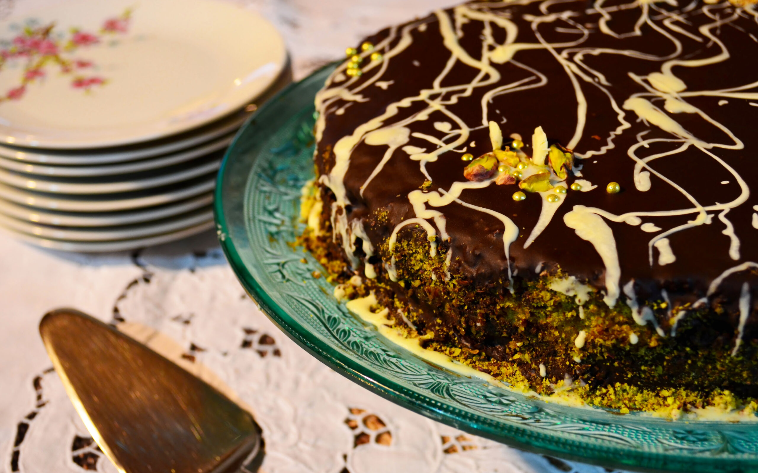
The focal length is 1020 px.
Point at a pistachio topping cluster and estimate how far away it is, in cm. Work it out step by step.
Pixel: (523, 169)
Edges: (461, 158), (570, 173)
Apparent size = √((570 - 461)² + (173 - 158)²) = 110 px
Physical size ≈ 4.5 cm
Depth = focal length · physical size / apparent size = 1020 · 4.5 / 110 = 41.7 cm
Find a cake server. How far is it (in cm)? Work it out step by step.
Pixel: (145, 403)
Edges: (39, 331), (256, 469)
Apparent size = √((256 - 39)² + (469 - 331)²) = 257 px
Physical size ≈ 11.4 cm
Depth = focal length · physical size / apparent size = 1020 · 11.4 / 257 = 45.2 cm
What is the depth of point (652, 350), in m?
0.391
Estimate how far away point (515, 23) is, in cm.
53.7
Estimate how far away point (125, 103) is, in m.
0.561
